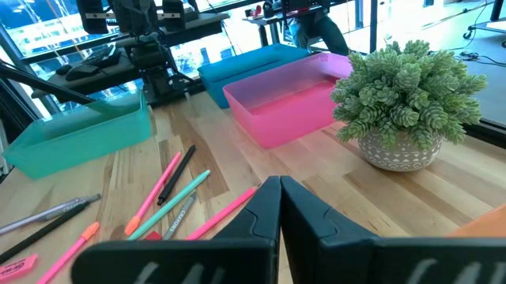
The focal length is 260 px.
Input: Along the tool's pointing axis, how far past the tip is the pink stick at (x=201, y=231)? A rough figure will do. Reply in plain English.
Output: Only counting the approach direction, the pink stick at (x=201, y=231) is forward of the fingertip plane by 6 in.
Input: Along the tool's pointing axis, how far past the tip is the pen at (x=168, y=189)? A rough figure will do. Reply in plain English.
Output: Only counting the approach direction, the pen at (x=168, y=189) is forward of the fingertip plane by 9 in.
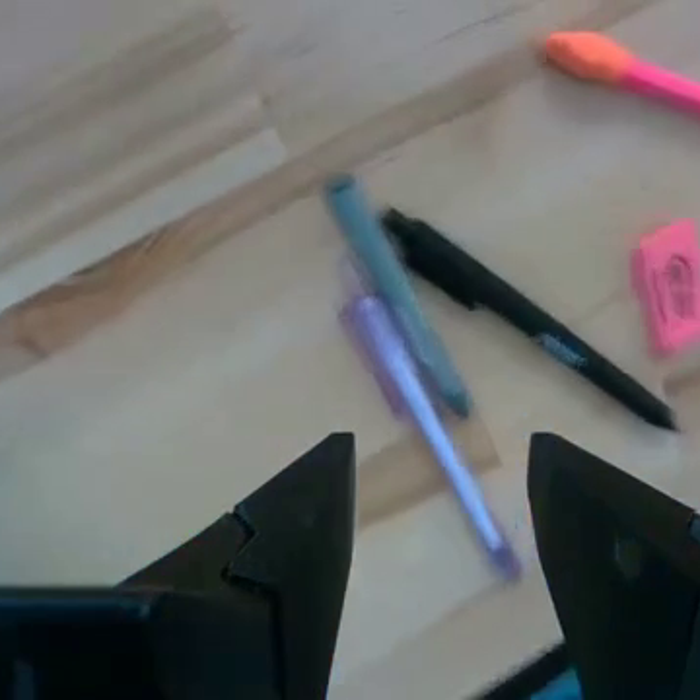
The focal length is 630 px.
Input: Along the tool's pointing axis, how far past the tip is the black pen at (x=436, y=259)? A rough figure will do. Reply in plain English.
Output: Only counting the approach direction, the black pen is forward of the fingertip plane by 3 in.
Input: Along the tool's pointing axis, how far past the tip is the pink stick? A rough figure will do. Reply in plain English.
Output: Only counting the approach direction, the pink stick is forward of the fingertip plane by 4 in.
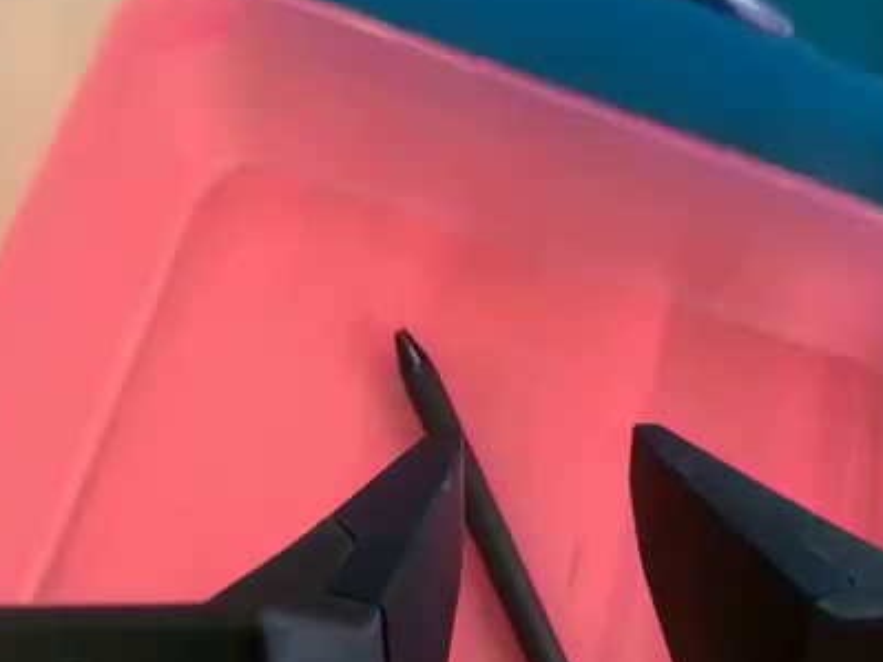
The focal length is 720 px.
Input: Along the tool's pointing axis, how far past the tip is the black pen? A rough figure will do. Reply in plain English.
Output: Only counting the approach direction, the black pen is forward of the fingertip plane by 2 in.
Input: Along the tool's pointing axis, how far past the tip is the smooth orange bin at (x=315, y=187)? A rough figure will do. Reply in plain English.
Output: Only counting the approach direction, the smooth orange bin is forward of the fingertip plane by 5 in.
